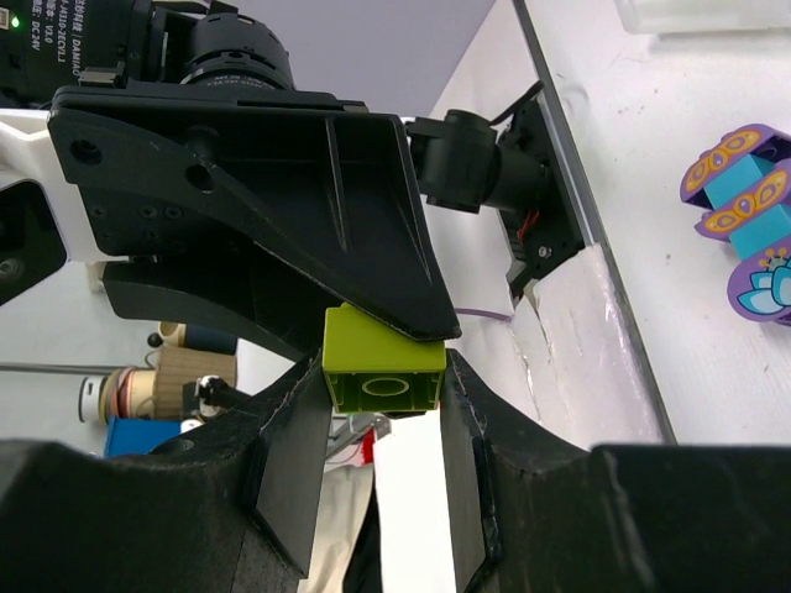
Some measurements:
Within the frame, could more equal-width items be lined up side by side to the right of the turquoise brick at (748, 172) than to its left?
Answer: no
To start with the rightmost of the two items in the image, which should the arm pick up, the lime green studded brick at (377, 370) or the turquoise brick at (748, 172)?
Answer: the turquoise brick
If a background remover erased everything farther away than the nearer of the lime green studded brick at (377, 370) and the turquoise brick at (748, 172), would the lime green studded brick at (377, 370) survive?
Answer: yes
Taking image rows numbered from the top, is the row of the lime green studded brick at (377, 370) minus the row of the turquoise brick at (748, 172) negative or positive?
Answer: positive
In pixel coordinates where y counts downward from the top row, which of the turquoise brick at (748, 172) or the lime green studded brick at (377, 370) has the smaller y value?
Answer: the turquoise brick
